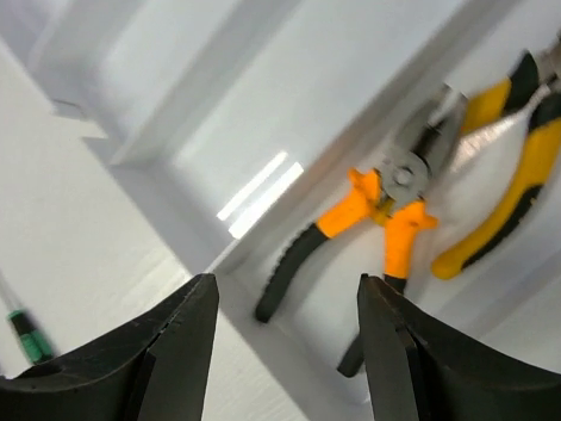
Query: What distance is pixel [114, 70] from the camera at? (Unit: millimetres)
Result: The camera is 287 millimetres from pixel [114, 70].
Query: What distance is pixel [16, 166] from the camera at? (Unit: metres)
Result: Somewhere near 0.326 metres.
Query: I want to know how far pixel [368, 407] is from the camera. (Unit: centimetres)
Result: Depth: 22.8 centimetres.
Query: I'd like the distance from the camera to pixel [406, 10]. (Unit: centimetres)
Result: Close to 22.2 centimetres.
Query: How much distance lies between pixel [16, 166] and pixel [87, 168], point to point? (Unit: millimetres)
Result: My estimate is 65 millimetres.
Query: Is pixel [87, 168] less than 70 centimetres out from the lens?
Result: yes
